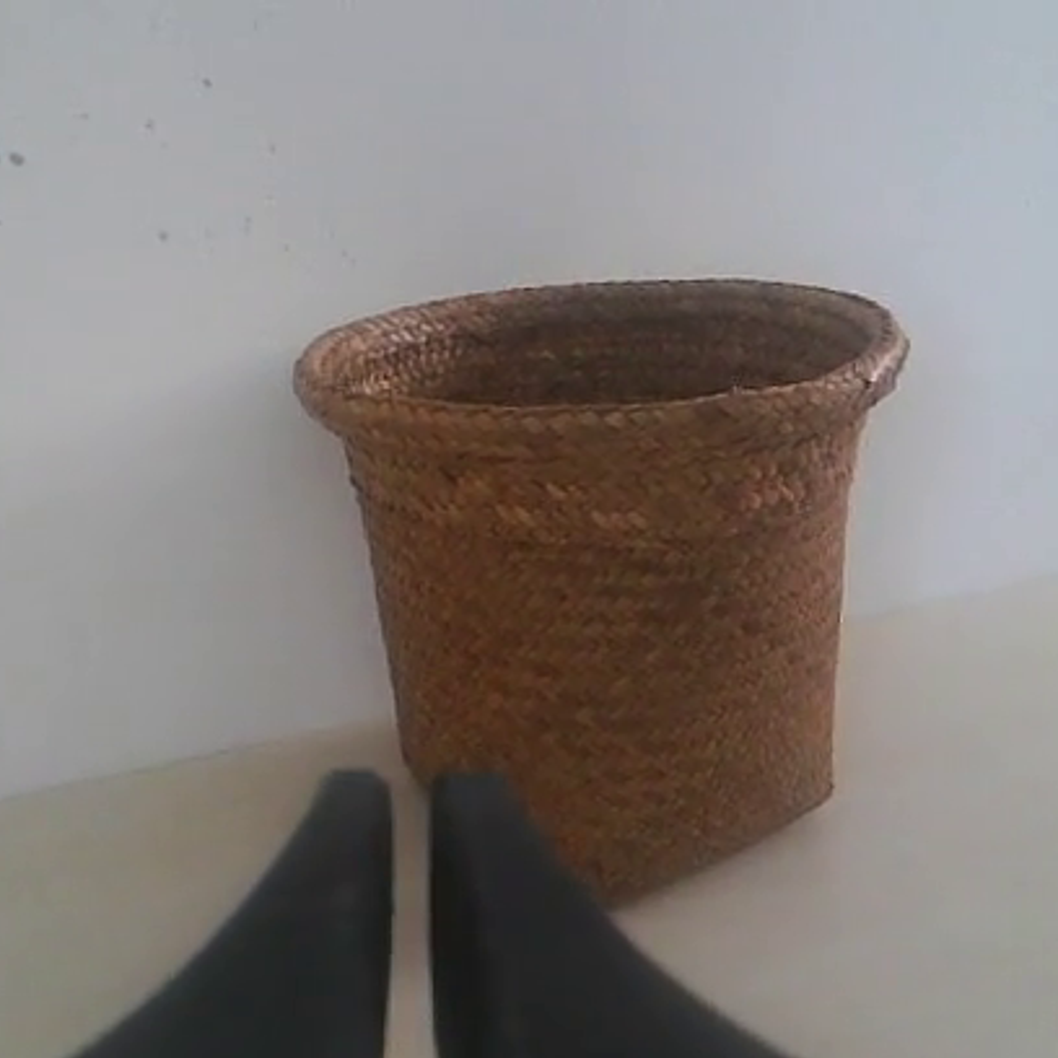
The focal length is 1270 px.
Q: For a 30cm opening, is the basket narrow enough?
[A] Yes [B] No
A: [A]
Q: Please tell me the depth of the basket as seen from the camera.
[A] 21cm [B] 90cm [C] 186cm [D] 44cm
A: [D]
